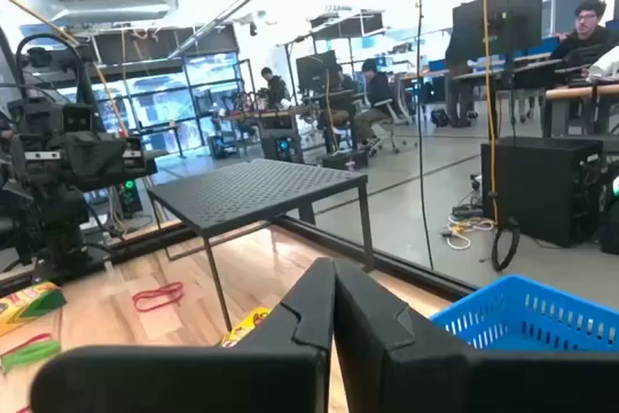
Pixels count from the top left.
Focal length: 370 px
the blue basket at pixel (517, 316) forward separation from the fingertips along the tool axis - 189 millimetres.
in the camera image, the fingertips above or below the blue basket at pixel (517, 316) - Above.
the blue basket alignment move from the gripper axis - Right 189 millimetres, down 156 millimetres.
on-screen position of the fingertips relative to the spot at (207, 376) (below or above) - Above.
